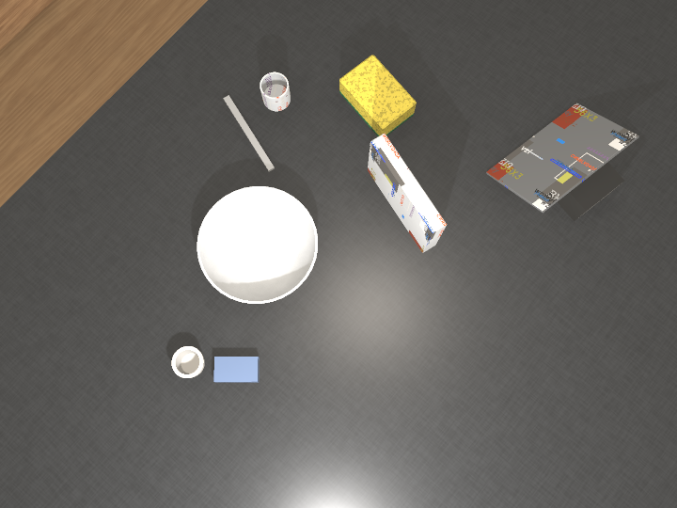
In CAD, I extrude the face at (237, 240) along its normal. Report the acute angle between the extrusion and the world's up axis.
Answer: 0°.
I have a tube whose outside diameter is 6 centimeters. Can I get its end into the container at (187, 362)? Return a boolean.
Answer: False
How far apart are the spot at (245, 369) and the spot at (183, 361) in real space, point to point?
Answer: 8 centimeters.
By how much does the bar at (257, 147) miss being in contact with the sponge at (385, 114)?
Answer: 13 centimeters.
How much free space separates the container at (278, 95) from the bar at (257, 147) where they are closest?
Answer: 3 centimeters.
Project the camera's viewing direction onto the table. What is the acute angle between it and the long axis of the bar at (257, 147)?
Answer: 31°.
